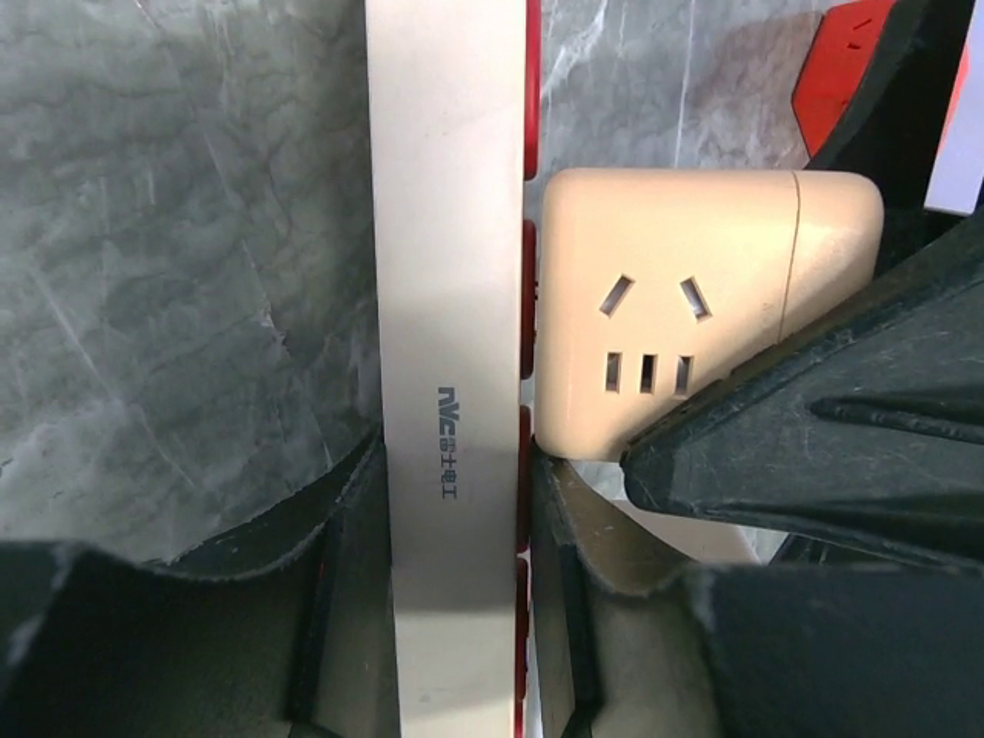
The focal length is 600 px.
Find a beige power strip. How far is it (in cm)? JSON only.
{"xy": [678, 272], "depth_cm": 10.2}
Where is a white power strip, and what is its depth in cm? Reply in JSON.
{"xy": [446, 57], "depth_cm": 10.5}
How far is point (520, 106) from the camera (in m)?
0.108
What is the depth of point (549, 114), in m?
0.187
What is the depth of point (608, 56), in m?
0.201
